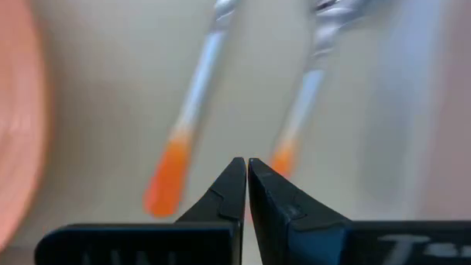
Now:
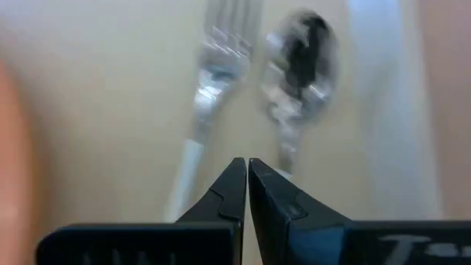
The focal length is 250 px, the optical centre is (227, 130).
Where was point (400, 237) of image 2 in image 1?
on the gripper
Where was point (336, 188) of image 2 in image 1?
[292, 60]
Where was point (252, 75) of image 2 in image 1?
out of view
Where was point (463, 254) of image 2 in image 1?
on the gripper
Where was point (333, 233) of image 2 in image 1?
on the gripper
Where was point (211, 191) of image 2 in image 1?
on the gripper
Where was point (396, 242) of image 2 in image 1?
on the gripper
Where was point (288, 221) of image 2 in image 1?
on the gripper
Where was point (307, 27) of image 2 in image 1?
out of view
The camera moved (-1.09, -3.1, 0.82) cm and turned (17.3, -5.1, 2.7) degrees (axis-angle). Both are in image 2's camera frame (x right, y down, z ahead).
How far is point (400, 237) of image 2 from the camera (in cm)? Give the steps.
Same point in image 1: it moves with the camera, so can't triangulate
Estimated depth ≈ 3.4 cm
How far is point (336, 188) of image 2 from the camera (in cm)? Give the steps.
Same point in image 1: (292, 60)
Lens distortion: small
Corrected for the turn = (292, 60) rotated by (-17.3, 5.1, -2.7) degrees = (312, 133)
Shift in y = 133 - 188 = -55 px
Pixels from centre = 133 - 130 = 3 px
Depth = (focal length × move down - pixels from centre × move ahead) / shift = (250 × (-3.1) - 3 × 0.82) / (-55) = (-775 - 2.46) / (-55) = -777.46 / (-55) = 14.1 cm
